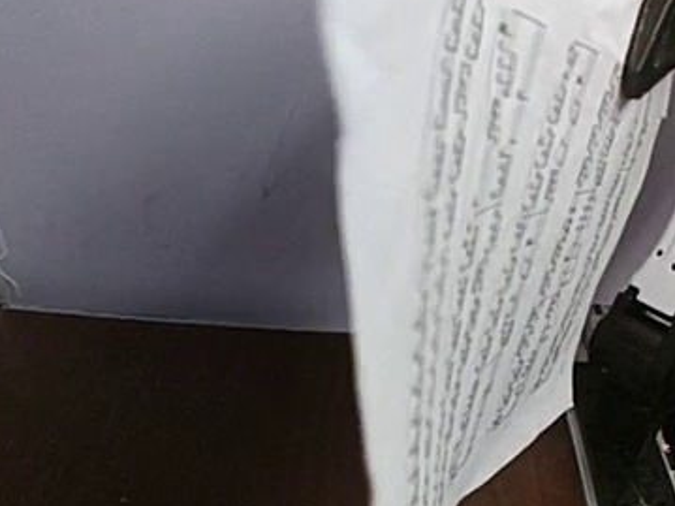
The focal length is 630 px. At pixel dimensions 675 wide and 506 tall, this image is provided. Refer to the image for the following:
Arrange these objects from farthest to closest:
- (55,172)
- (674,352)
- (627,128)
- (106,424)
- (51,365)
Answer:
1. (55,172)
2. (51,365)
3. (106,424)
4. (674,352)
5. (627,128)

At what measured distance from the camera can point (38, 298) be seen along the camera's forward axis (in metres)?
0.803

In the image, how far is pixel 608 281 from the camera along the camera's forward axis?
0.690 metres

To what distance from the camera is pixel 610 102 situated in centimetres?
19.8

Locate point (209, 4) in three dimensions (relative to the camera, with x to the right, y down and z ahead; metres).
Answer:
(-0.130, -0.247, 0.594)

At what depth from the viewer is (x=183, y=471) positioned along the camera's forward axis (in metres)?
0.517

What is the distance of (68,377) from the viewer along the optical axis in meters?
0.620

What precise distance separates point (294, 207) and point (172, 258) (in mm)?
169

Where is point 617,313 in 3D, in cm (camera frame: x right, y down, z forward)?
(21.8, 4.7, 45.9)

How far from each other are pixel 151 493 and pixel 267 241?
0.318 meters

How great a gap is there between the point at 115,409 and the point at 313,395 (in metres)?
0.195

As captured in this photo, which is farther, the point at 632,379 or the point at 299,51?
the point at 299,51

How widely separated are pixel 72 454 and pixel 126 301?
281mm

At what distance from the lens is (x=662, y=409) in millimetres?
463

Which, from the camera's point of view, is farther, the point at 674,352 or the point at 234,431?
the point at 234,431

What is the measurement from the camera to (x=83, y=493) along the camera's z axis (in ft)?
1.607

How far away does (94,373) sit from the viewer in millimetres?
625

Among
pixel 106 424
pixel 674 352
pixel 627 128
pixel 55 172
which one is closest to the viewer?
pixel 627 128

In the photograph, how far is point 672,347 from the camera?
16.81 inches

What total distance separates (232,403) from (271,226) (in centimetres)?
20.8

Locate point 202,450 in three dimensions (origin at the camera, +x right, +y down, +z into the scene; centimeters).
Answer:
(-12.2, 17.4, 53.8)

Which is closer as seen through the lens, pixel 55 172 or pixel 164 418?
pixel 164 418

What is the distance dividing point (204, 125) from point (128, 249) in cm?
19.3
